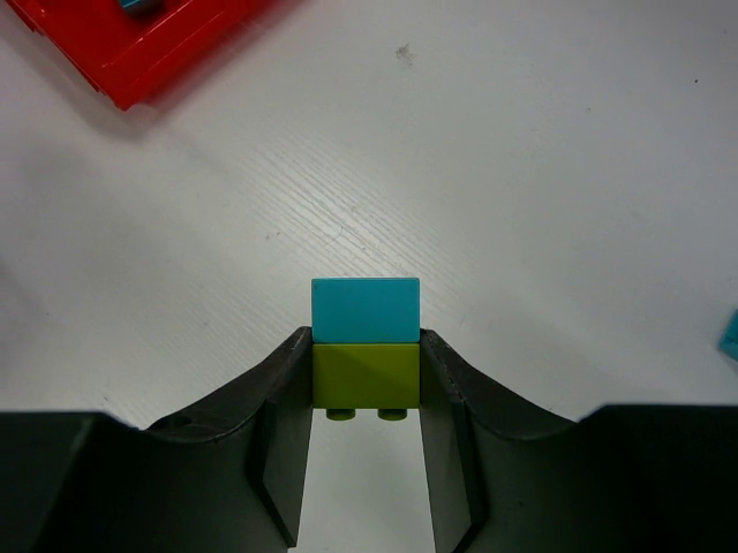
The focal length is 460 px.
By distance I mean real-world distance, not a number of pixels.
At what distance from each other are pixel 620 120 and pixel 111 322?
0.371 metres

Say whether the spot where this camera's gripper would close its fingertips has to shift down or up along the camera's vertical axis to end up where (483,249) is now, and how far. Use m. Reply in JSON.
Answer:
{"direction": "up", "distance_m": 0.037}

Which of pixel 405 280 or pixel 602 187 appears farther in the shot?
pixel 602 187

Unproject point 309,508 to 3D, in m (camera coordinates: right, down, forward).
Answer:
(-0.031, 0.129, 0.250)

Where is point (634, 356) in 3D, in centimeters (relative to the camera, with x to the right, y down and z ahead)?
(16.0, 4.9, 26.7)

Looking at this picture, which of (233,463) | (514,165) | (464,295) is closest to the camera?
(233,463)

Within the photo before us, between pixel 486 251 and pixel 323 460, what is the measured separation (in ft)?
0.528

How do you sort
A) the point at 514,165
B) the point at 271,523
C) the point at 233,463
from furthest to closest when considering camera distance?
the point at 514,165 > the point at 271,523 > the point at 233,463

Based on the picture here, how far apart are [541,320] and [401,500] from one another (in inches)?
5.23

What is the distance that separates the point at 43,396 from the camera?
0.904 feet

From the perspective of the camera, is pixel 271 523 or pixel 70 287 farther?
pixel 70 287

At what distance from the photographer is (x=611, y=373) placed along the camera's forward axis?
26.4 cm

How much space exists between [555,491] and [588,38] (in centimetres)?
38.8

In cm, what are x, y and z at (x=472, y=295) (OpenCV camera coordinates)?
(6.7, 1.3, 28.3)

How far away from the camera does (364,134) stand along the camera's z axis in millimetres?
323

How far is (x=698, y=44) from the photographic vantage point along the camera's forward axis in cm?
33.5

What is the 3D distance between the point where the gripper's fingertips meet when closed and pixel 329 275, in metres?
0.145

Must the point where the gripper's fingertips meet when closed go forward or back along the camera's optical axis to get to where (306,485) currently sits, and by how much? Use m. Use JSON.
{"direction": "forward", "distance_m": 0.104}

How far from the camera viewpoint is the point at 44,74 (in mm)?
354

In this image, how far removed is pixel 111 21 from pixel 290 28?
0.145 m

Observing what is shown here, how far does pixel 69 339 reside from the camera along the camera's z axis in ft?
0.938

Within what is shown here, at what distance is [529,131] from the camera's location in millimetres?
318

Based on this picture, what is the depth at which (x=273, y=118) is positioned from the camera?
0.331m

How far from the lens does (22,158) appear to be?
1.084ft

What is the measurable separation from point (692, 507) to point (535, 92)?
1.143 feet

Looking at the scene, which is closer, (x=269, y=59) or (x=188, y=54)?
(x=188, y=54)

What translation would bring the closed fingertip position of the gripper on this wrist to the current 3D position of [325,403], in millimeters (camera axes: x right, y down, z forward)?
(-11, 17, -17)
